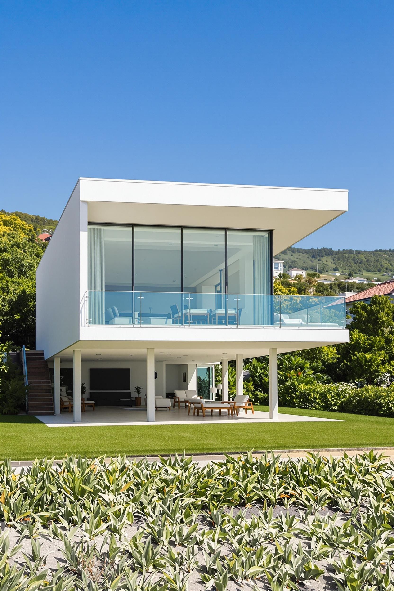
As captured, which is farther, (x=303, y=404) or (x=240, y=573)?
(x=303, y=404)

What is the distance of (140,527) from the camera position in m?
5.45

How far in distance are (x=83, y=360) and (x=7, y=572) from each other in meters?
22.1

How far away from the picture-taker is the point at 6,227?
184 feet

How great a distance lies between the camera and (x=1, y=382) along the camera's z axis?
2045 centimetres

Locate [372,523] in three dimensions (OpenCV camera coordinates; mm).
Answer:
(1789, 2328, 5688)

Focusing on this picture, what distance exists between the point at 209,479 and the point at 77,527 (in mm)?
1781

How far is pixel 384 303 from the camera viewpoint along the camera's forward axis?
110 ft

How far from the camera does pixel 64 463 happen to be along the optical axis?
22.0ft

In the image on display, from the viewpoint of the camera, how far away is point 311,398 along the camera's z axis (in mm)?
24625

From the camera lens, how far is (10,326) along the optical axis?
3594 centimetres

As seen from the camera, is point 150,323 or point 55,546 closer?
point 55,546

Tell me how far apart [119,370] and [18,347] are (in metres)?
7.46

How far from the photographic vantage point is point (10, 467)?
21.4 feet

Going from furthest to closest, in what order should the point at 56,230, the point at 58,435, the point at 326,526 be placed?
the point at 56,230
the point at 58,435
the point at 326,526

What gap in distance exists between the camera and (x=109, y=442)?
11391mm

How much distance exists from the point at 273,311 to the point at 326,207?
346cm

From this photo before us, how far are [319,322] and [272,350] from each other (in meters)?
1.95

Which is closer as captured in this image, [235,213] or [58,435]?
[58,435]

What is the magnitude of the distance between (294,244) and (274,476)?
1510cm

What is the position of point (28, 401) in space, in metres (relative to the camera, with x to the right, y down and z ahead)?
(-6.45, 4.04, 21.30)

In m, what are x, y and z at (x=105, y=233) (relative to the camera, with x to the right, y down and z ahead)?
(-2.89, -1.95, 17.50)

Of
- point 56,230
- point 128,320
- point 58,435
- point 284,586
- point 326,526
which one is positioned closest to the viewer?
point 284,586
